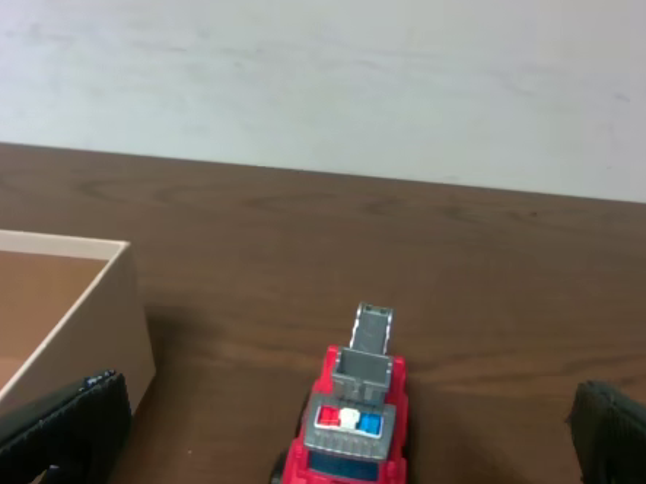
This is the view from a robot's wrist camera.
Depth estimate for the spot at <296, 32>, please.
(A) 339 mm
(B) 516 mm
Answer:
(B)
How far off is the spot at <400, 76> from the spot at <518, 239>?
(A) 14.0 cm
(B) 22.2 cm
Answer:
(B)
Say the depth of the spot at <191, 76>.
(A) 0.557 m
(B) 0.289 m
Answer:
(A)
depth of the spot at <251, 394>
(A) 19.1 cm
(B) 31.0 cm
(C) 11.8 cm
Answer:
(B)
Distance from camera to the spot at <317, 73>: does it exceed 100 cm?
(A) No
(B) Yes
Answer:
(A)
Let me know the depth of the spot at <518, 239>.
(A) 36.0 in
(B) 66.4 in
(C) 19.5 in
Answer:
(C)
